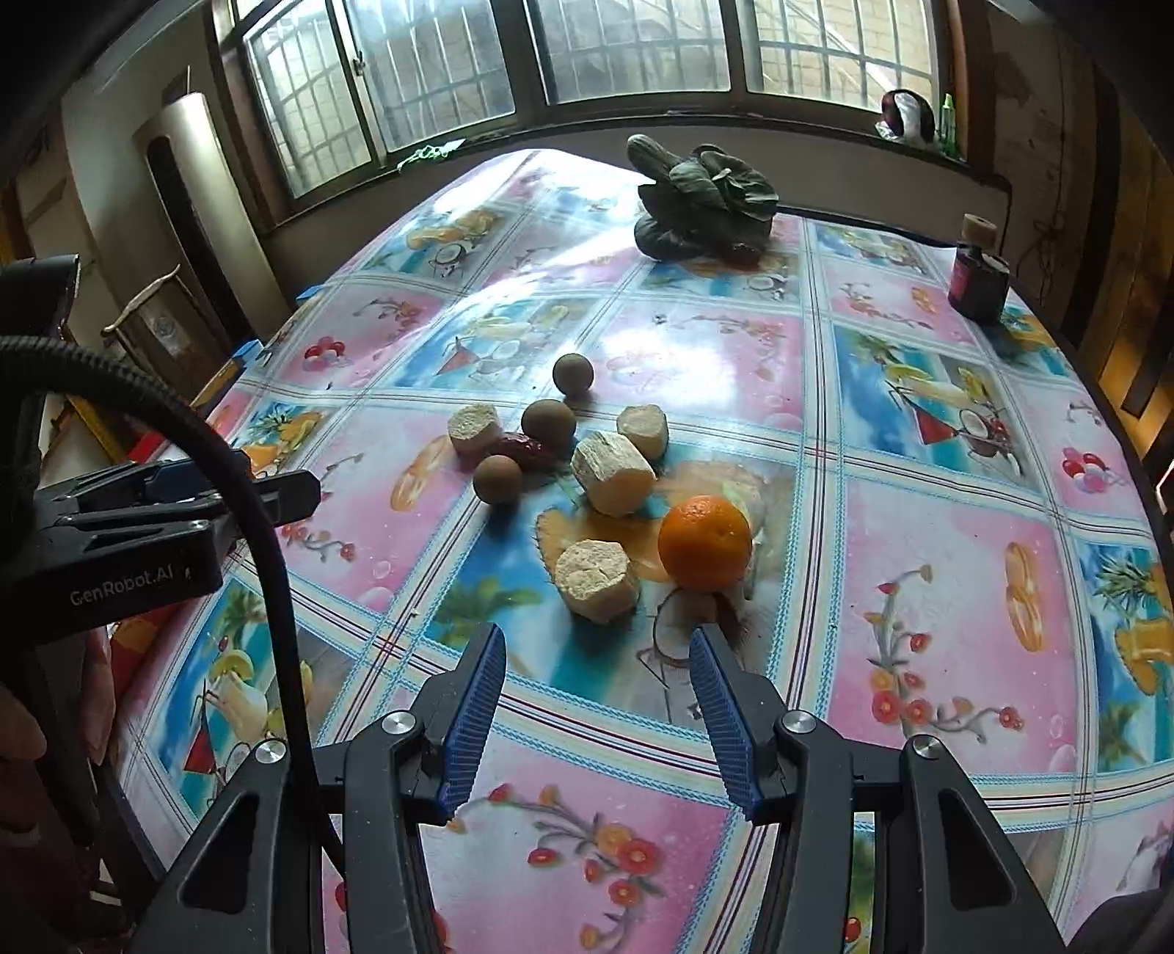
(1) will need to grip the orange, how wide is it
Measure in centimeters. Tell me briefly.
Solution: 3.3 centimeters wide.
(2) will need to grip the pale cut chunk, how wide is it
Measure in centimeters. Tell me briefly.
Solution: 2.6 centimeters wide.
(3) camera to the tabletop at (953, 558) distance pls
Measure in centimeters. Tell me briefly.
Solution: Around 14.7 centimeters.
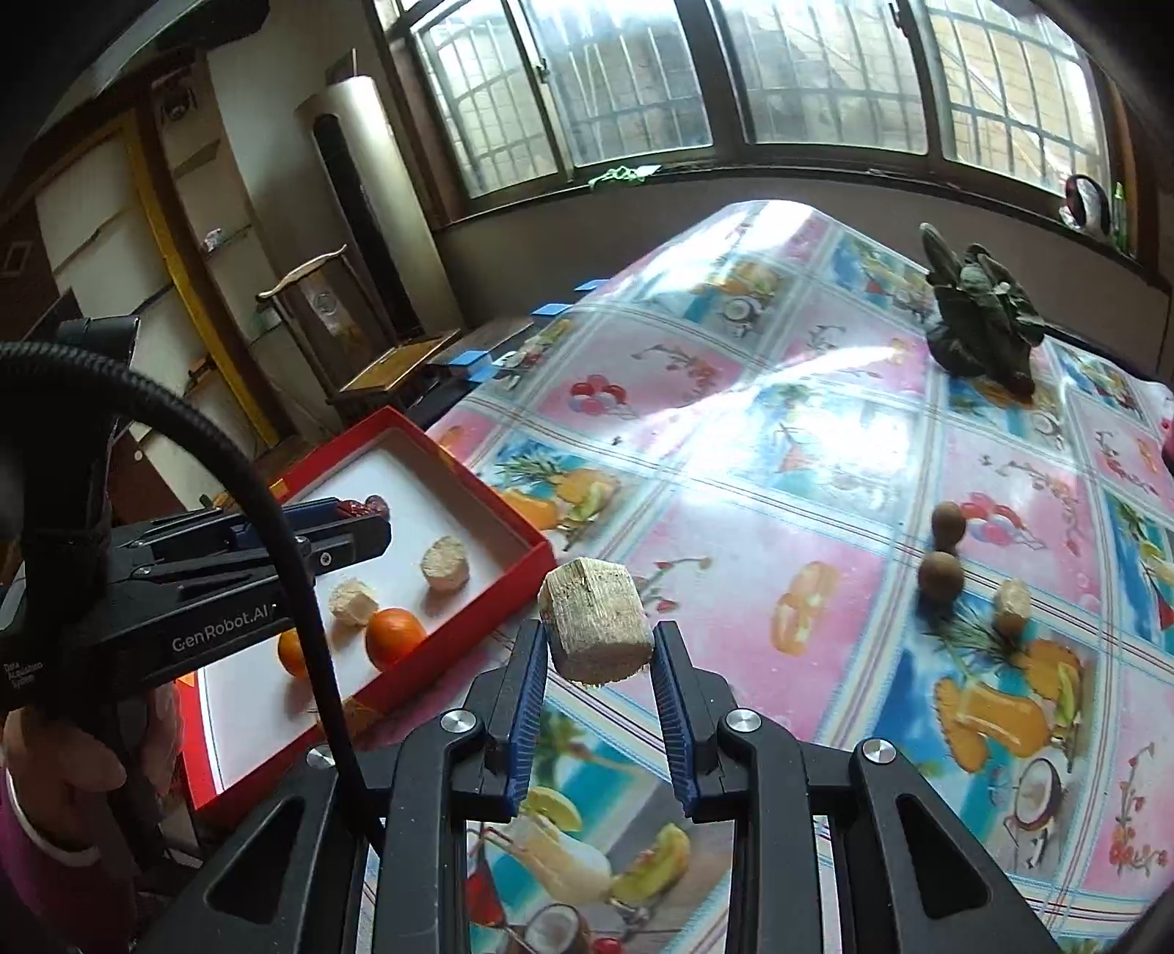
(4) will need to grip the sugarcane chunk, how wide is it
Measure in centimeters. Tell me briefly.
Solution: 2.6 centimeters wide.
(5) camera to the sugarcane chunk distance pls
Measure in centimeters. Tell me briefly.
Solution: Around 11.0 centimeters.
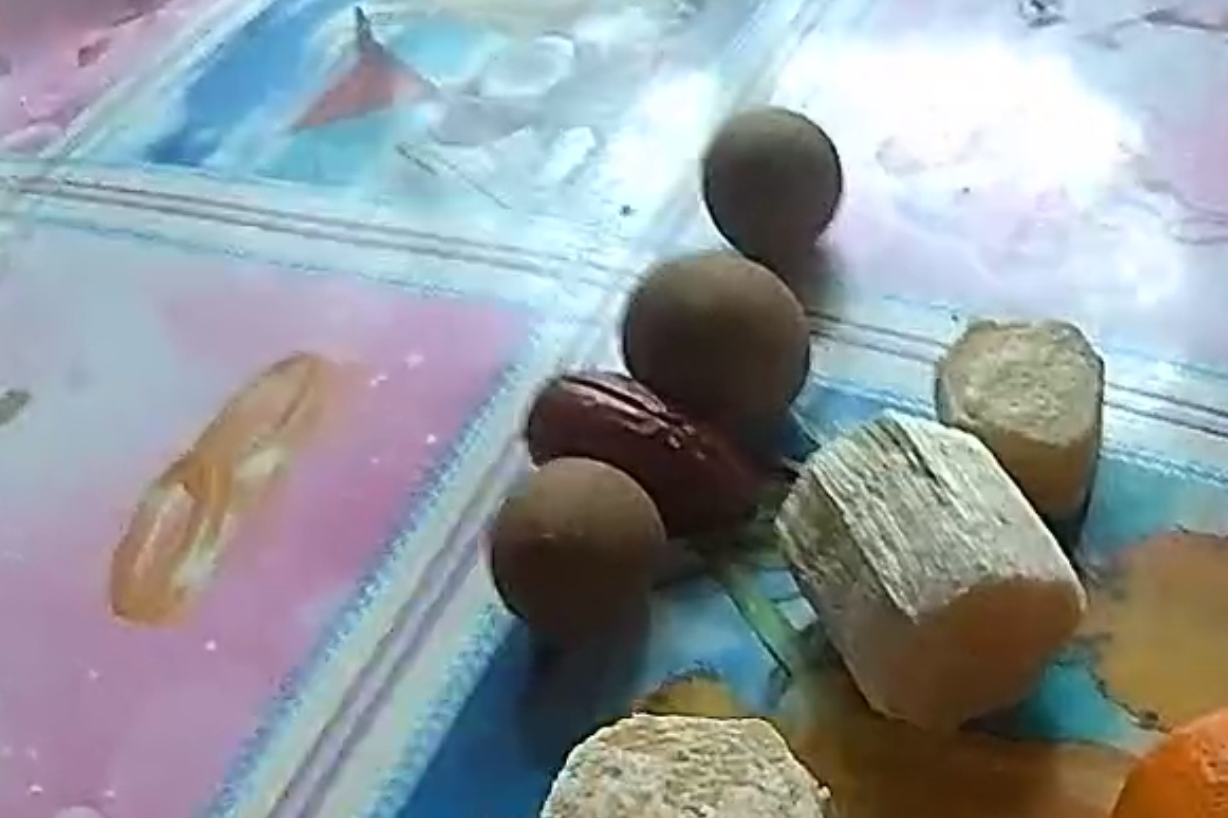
(6) will need to grip the ridged cane chunk, how wide is it
Measure in centimeters. Tell me briefly.
Solution: 2.7 centimeters wide.
(7) camera to the smaller cut round distance pls
Measure in centimeters. Tell me briefly.
Solution: Around 16.4 centimeters.
